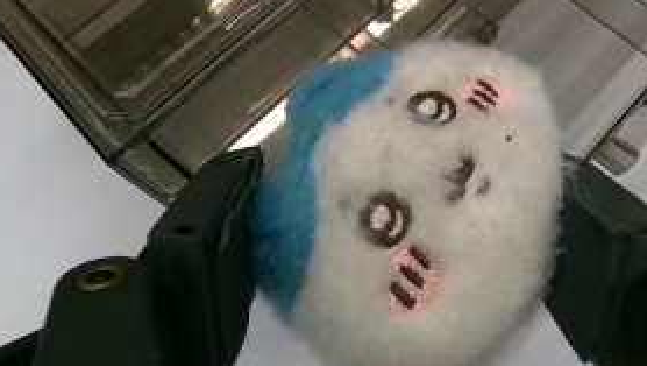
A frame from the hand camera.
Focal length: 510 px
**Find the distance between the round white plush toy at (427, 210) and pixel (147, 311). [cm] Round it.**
About 4 cm.

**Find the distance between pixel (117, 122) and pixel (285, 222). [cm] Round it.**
About 5 cm.

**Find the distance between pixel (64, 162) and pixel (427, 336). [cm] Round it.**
About 21 cm.

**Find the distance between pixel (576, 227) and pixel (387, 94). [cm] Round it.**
About 4 cm.

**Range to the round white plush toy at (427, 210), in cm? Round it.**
About 7 cm.

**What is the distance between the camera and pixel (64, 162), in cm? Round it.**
About 23 cm.

